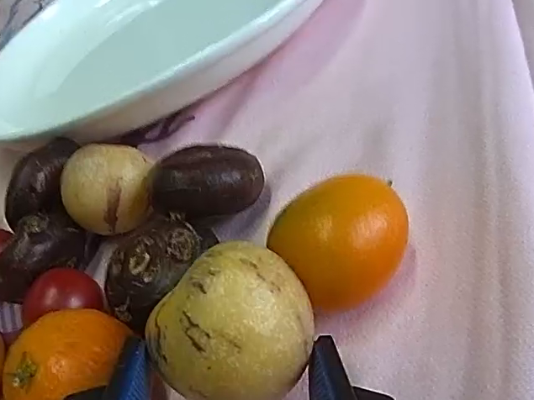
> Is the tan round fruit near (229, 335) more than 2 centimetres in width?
yep
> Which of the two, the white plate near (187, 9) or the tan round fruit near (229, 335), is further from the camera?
white plate
